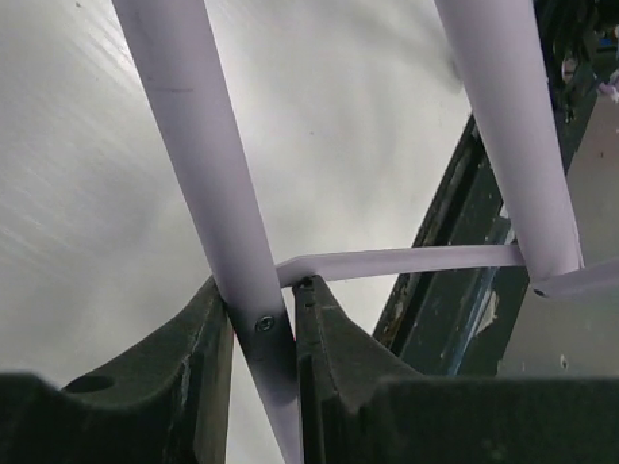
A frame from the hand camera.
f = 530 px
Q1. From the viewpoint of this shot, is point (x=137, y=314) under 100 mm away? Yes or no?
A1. no

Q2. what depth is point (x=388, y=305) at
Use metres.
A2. 0.299 m

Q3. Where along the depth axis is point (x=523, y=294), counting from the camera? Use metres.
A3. 0.421 m

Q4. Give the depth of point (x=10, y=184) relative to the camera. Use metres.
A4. 0.153 m

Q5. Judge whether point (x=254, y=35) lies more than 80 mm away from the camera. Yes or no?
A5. yes

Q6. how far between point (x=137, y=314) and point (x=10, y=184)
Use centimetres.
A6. 6.2 cm

